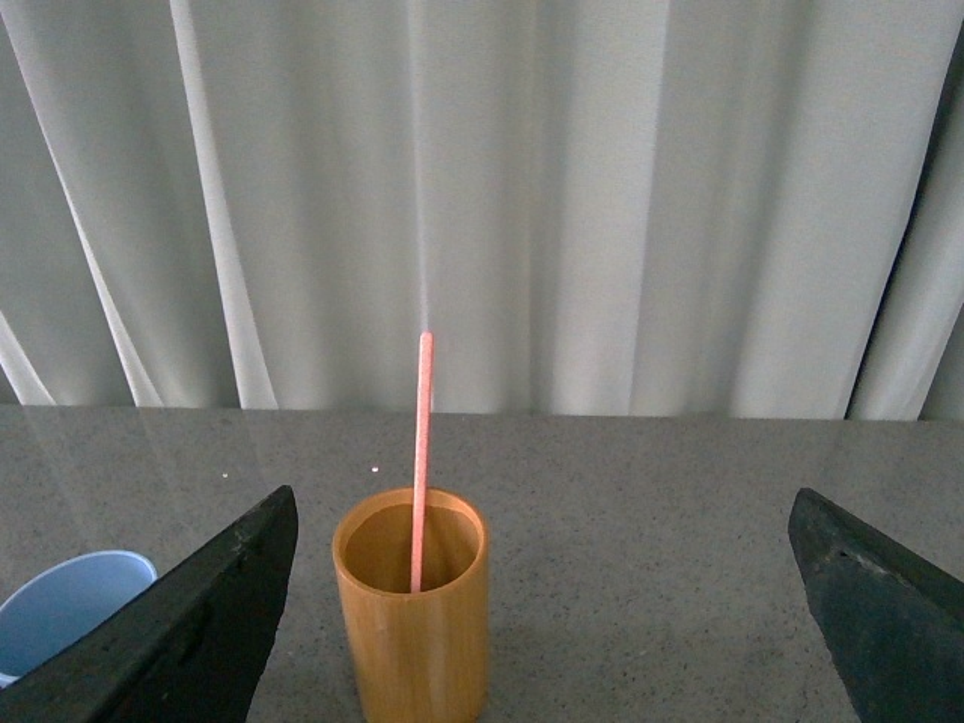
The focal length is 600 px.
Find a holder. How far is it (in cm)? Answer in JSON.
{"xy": [413, 616], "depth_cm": 28.6}
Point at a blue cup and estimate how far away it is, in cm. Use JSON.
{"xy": [68, 610], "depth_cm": 33.5}
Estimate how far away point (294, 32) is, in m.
0.48
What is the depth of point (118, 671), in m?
0.06
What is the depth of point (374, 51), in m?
0.50
